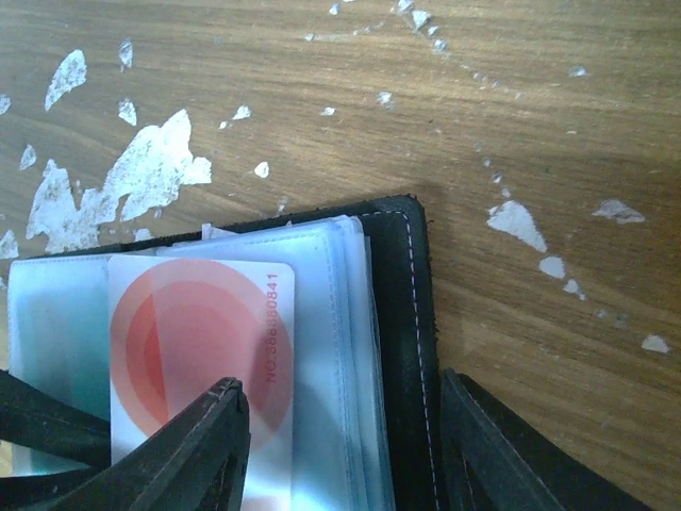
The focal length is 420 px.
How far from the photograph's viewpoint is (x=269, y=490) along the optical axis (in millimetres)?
101

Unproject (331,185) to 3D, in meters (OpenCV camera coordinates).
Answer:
(-0.003, -0.018, 0.108)

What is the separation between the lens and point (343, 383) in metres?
0.092

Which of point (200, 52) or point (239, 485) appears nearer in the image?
point (239, 485)

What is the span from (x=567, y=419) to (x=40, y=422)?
133 mm

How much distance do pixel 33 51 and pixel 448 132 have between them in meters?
0.163

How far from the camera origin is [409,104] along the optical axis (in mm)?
99

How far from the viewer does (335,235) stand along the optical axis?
0.304 ft

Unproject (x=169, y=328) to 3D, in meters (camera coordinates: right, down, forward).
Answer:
(-0.046, 0.019, 0.110)

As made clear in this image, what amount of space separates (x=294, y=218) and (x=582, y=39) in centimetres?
7.6

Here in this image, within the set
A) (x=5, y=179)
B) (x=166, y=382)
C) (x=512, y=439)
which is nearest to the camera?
(x=512, y=439)

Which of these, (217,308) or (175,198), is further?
(175,198)

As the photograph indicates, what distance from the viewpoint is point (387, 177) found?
0.334ft

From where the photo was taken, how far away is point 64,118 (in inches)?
5.97

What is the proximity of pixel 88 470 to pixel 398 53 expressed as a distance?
145 millimetres

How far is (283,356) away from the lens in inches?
3.84

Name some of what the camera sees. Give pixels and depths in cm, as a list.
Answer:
- red card [202, 330]: 10.7 cm

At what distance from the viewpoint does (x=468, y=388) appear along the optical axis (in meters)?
0.083
